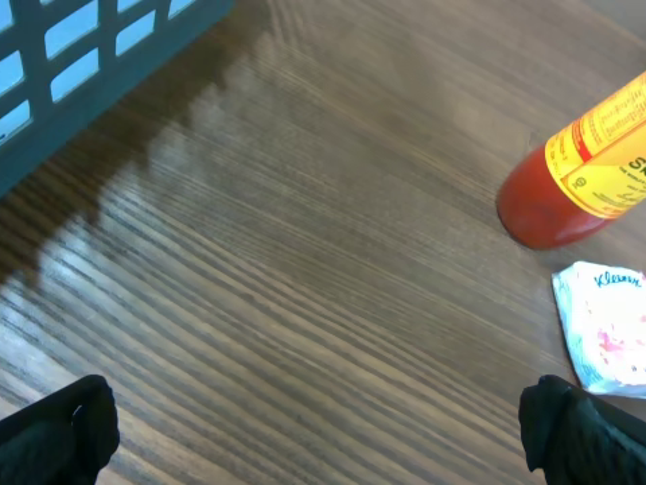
The scene depth at point x=307, y=422 is 189mm.
The scene depth at point x=483, y=245 is 271mm.
The scene depth at point x=285, y=127 is 264mm.
